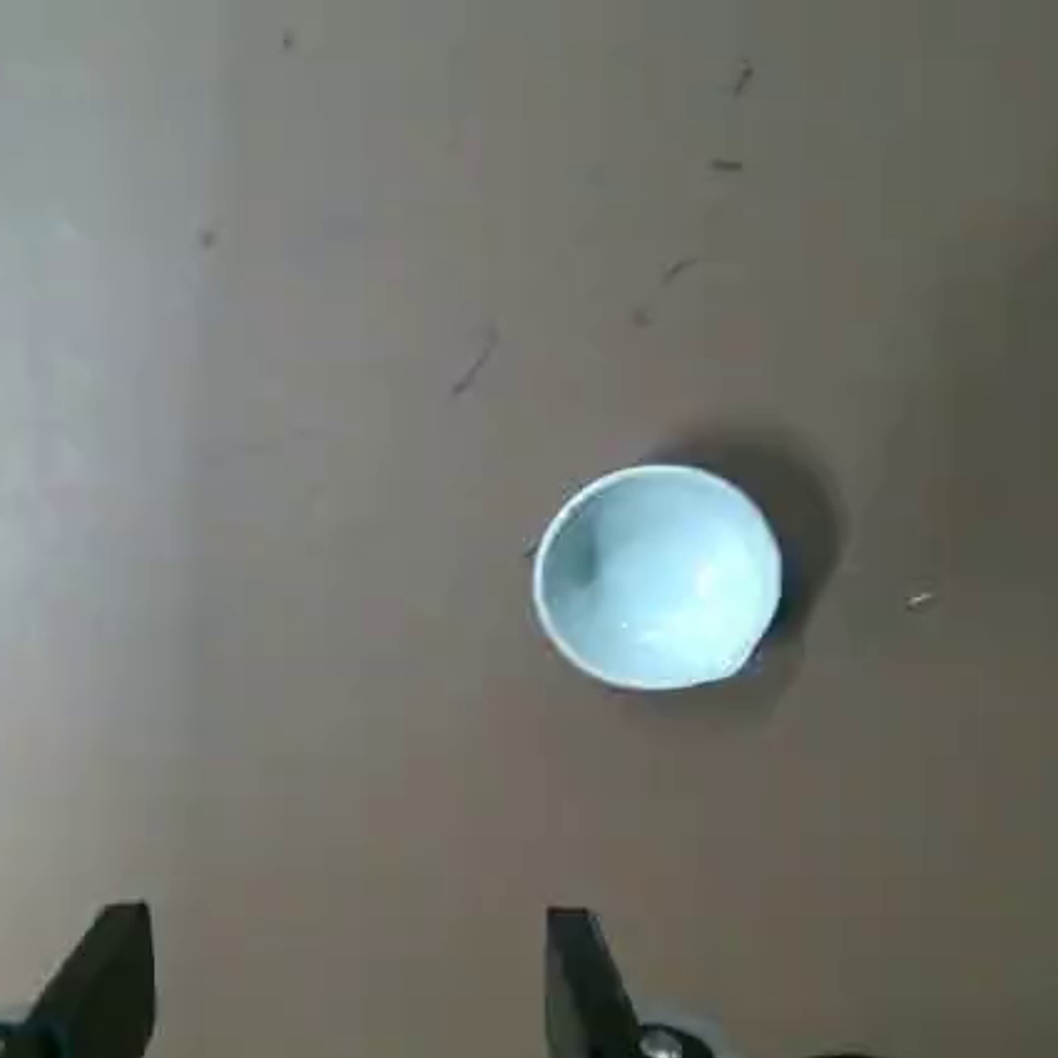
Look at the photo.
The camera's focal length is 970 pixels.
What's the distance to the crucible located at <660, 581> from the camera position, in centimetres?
28.2

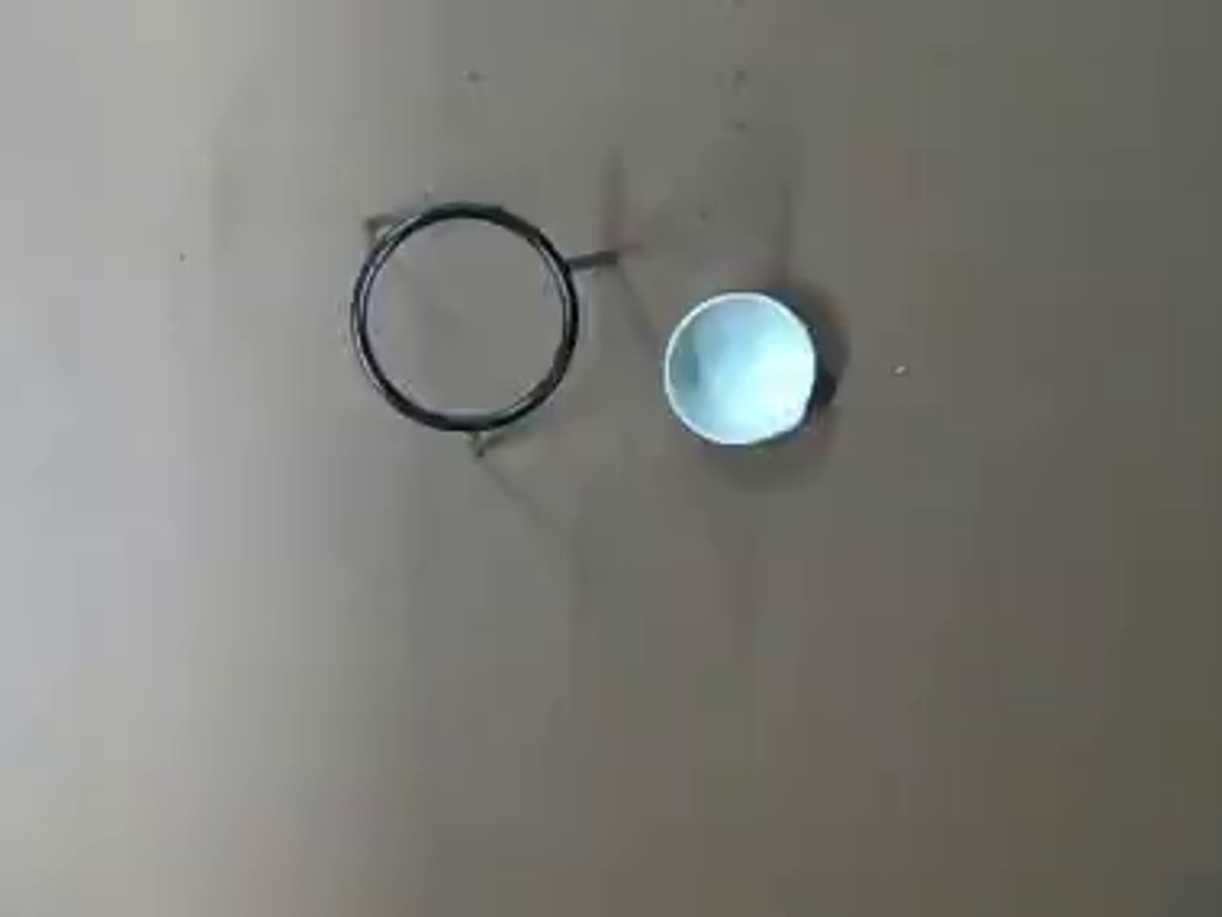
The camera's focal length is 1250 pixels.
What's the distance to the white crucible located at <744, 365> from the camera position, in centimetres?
56.3

